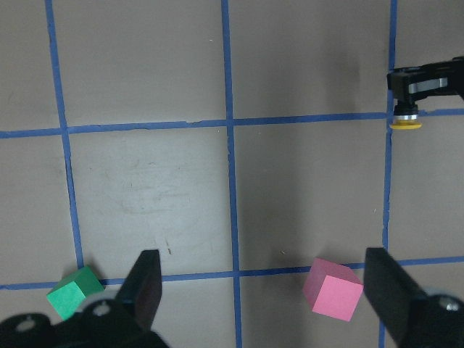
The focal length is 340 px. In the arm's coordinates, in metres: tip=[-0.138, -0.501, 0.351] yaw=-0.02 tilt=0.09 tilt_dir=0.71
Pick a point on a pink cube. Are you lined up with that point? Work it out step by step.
Pink cube: pixel (332, 290)
Going straight down, the gripper lands at: (235, 164)
Offset right in the picture ≈ 0.137 m
Offset up in the picture ≈ -0.181 m
Picture right, in the arm's axes = (cos(yaw), sin(yaw)) = (cos(-0.02), sin(-0.02)) = (1.000, -0.020)
Picture up, in the arm's axes = (-sin(yaw), cos(yaw)) = (0.020, 1.000)
Move = offset right × picture right + offset up × picture up = 0.137 × (1.000, -0.020) + (-0.181) × (0.020, 1.000) = (0.133, -0.184) m
New position = tip + move = (-0.138, -0.501) + (0.133, -0.184) = (-0.005, -0.685) m
Length of the move = √(0.133² + (-0.184)²) = 0.227 m
Lined up (within 0.02 m)? 0.227 ≥ 0.02, so no
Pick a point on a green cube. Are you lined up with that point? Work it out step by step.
Green cube: pixel (80, 284)
Going straight down, the gripper lands at: (235, 164)
Offset right in the picture ≈ -0.232 m
Offset up in the picture ≈ -0.171 m
Picture right, in the arm's axes = (cos(yaw), sin(yaw)) = (cos(-0.02), sin(-0.02)) = (1.000, -0.020)
Picture up, in the arm's axes = (-sin(yaw), cos(yaw)) = (0.020, 1.000)
Move = offset right × picture right + offset up × picture up = -0.232 × (1.000, -0.020) + (-0.171) × (0.020, 1.000) = (-0.235, -0.166) m
New position = tip + move = (-0.138, -0.501) + (-0.235, -0.166) = (-0.373, -0.667) m
Length of the move = √((-0.235)² + (-0.166)²) = 0.288 m
Lined up (within 0.02 m)? 0.288 ≥ 0.02, so no
